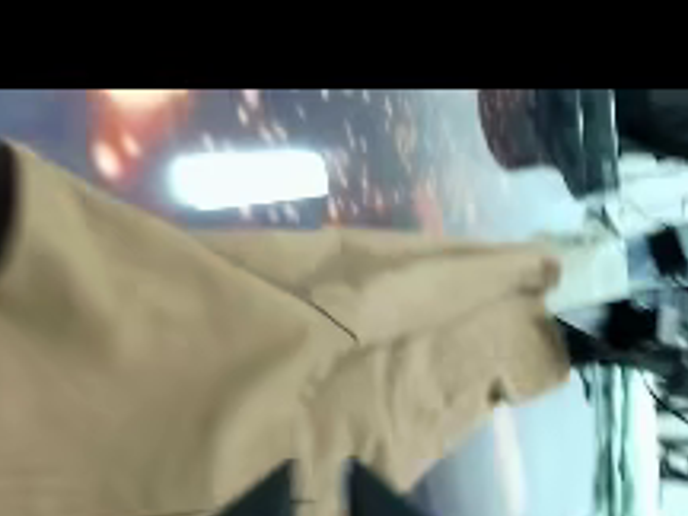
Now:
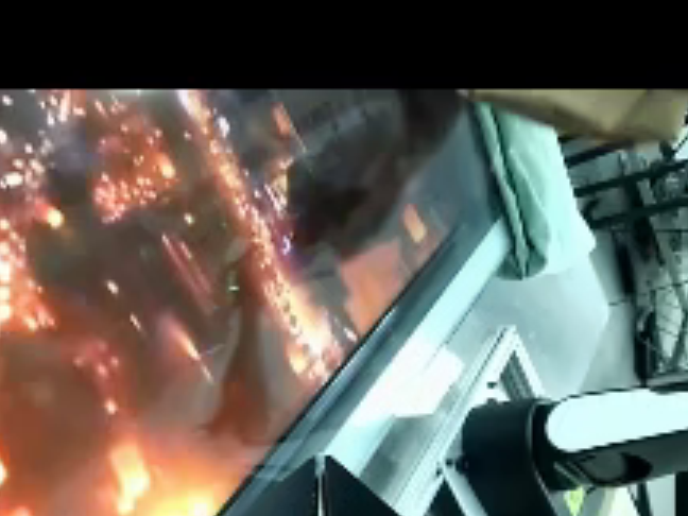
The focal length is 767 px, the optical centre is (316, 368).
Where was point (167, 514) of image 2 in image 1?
out of view
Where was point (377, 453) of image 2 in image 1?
out of view
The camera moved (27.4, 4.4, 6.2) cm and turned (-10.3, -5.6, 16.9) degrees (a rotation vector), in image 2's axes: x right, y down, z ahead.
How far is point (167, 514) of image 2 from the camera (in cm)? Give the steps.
Match in image 1: out of view, so can't triangulate
Estimated depth ~ 48.4 cm
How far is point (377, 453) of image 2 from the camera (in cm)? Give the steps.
Match in image 1: out of view, so can't triangulate
Estimated depth ~ 66.4 cm
